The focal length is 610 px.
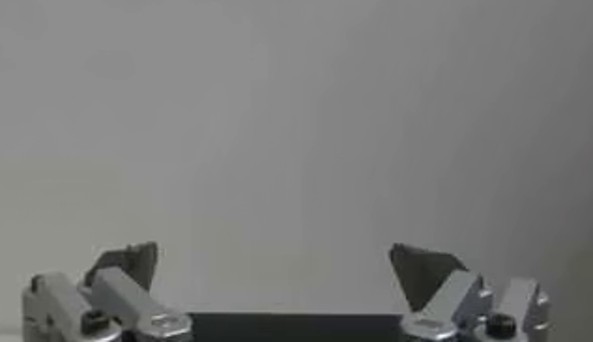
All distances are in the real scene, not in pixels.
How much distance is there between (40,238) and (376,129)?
1.131 feet

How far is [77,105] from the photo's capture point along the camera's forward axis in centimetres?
57.3

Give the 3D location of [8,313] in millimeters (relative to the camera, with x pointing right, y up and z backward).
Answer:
(-288, -142, -604)

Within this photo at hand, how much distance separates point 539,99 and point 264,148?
0.853ft

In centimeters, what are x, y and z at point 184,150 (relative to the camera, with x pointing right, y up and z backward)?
(-10.8, 2.0, -58.3)

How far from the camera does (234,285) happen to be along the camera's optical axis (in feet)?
1.990

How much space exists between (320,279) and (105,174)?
23.1 cm

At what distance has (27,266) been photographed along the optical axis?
0.598 metres

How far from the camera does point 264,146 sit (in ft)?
1.918

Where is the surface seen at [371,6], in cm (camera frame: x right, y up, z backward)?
(6.9, 15.3, -56.4)

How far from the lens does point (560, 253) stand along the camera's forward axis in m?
0.609

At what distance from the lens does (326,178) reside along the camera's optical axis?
0.591 m

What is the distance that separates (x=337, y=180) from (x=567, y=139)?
8.56 inches

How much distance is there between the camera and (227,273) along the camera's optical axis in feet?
1.984

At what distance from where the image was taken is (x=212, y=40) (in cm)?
56.6

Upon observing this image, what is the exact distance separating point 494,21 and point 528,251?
22.0cm

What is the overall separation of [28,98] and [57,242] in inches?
5.66

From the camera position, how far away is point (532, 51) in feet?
1.888
